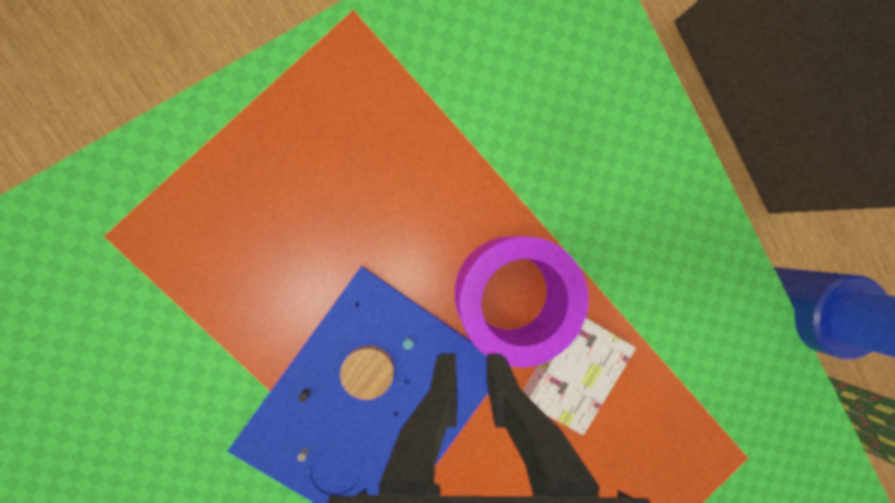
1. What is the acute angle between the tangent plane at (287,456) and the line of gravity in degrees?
90 deg
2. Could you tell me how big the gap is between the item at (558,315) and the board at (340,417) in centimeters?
0.6 centimetres
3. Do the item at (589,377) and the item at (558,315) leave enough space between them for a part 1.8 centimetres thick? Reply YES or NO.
NO
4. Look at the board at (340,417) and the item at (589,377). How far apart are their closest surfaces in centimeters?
3.0 centimetres
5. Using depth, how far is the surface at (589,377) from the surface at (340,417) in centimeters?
24.2 centimetres
